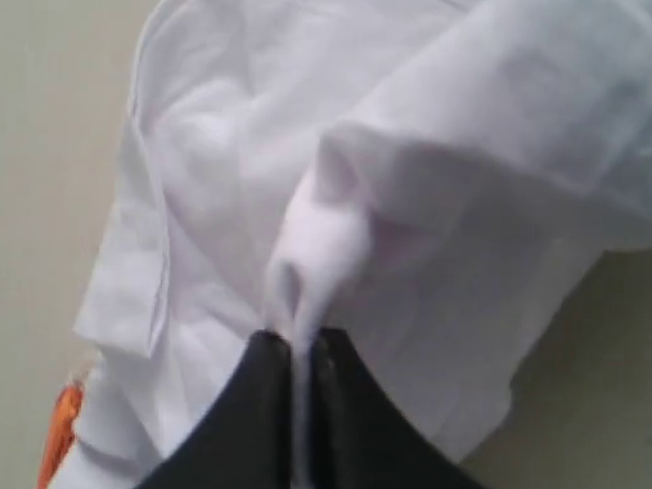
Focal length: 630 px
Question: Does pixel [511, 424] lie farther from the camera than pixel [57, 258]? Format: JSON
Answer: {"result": false}

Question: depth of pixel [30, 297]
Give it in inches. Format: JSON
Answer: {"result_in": 11.8}

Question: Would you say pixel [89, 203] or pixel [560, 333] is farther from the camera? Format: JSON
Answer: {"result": "pixel [89, 203]"}

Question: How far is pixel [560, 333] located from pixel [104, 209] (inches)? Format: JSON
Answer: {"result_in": 7.5}

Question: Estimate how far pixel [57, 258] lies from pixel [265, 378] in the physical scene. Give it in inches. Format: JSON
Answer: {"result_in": 9.0}

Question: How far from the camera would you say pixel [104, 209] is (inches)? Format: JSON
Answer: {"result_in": 10.9}

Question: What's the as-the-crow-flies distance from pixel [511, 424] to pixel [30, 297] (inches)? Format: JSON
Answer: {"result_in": 8.8}

